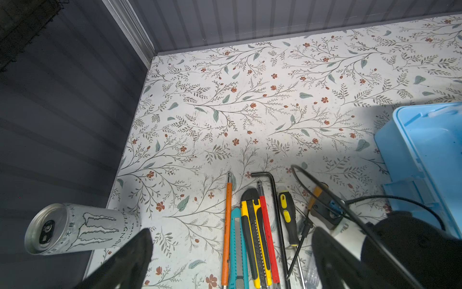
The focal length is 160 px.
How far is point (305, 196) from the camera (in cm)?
31.2
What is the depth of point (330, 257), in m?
0.077
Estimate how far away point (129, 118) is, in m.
0.499
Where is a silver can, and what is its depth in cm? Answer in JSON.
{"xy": [68, 228], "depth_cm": 20.1}
